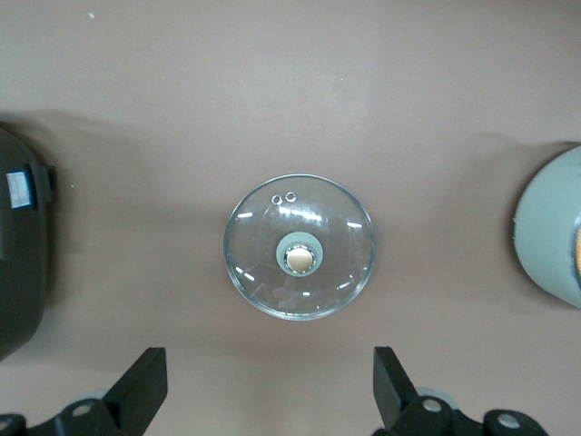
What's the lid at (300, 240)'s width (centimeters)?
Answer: roughly 23.8 cm
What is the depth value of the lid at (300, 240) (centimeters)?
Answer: roughly 50.3 cm
